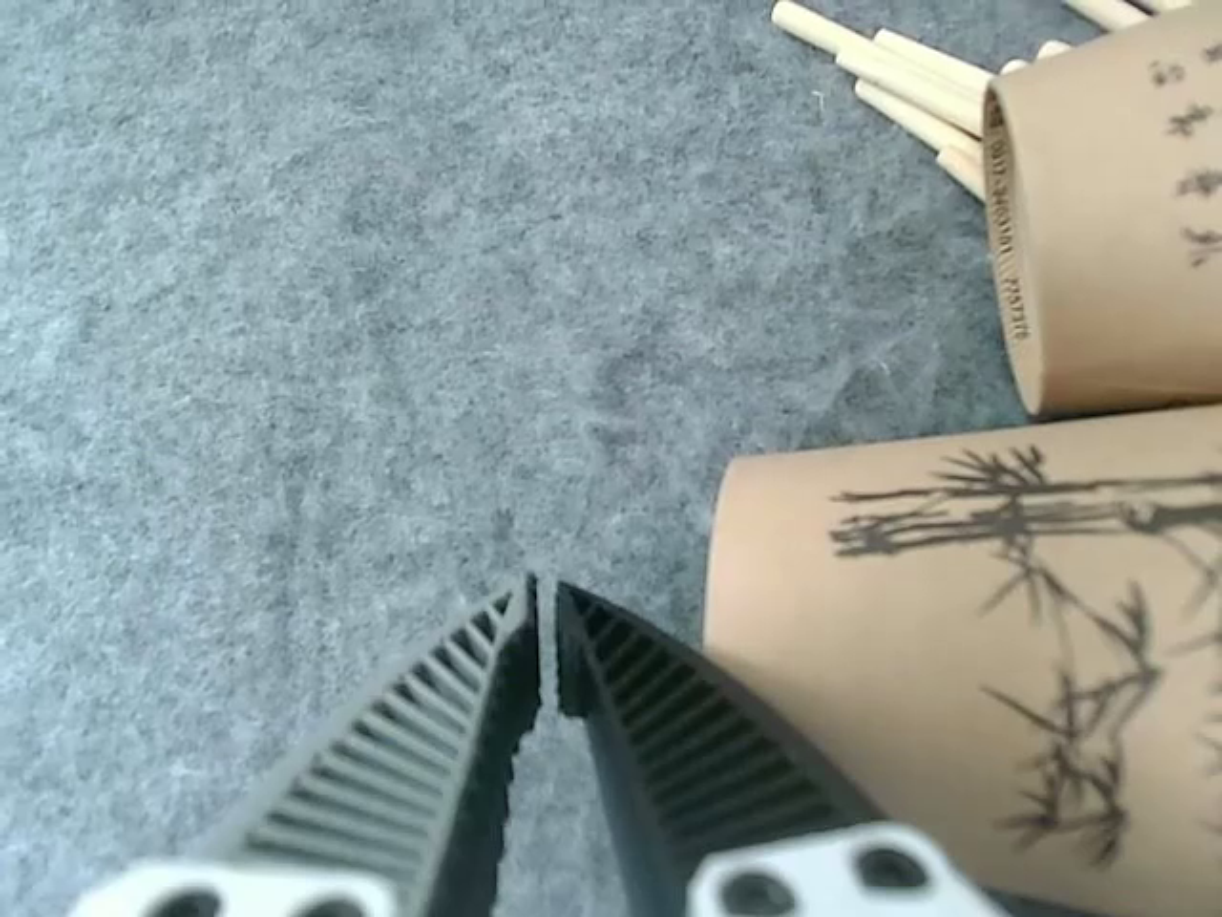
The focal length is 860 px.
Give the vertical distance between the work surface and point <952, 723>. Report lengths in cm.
About 4.7 centimetres.
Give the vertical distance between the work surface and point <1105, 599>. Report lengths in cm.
About 5.4 centimetres.
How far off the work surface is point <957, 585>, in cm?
About 4.9 centimetres.
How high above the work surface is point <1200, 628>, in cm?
About 5.7 centimetres.
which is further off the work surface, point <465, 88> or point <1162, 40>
Point <1162, 40>.
